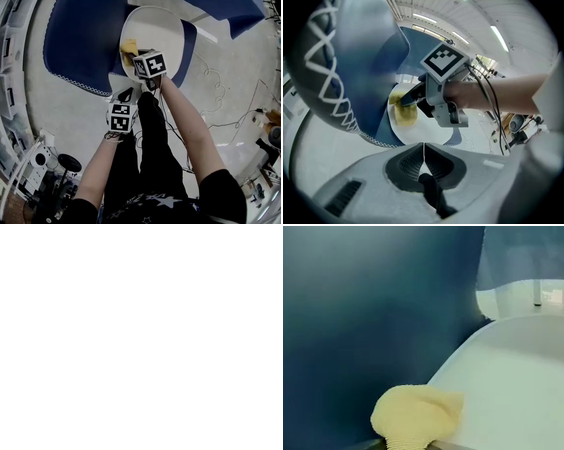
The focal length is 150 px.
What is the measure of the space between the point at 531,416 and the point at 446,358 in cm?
13.7

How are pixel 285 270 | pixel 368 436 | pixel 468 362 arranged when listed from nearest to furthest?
pixel 285 270
pixel 368 436
pixel 468 362

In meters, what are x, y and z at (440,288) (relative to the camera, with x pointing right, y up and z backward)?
(0.025, 0.071, -0.213)

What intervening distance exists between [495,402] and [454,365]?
0.078m

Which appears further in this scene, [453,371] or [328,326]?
[453,371]

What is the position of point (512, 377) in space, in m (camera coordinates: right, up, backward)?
(0.103, -0.042, -0.155)

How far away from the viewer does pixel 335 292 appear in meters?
0.133

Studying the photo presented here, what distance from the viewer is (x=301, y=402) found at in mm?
108

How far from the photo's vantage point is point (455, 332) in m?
0.237

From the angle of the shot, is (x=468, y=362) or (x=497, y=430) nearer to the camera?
(x=497, y=430)

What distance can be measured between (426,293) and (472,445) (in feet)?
0.606

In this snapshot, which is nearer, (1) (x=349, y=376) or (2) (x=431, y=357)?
(1) (x=349, y=376)

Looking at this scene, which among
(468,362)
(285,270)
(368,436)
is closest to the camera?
(285,270)

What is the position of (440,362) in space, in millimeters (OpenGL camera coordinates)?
(26, -35, -219)

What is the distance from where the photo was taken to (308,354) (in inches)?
4.59

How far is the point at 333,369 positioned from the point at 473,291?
0.806 feet

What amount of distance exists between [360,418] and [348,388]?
41mm

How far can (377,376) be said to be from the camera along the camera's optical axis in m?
0.160

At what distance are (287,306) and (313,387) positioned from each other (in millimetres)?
83

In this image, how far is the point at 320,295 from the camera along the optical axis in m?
0.124

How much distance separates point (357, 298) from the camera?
0.484 ft

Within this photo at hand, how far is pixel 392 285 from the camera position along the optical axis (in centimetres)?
17.1

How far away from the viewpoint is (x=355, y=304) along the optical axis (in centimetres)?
14.7
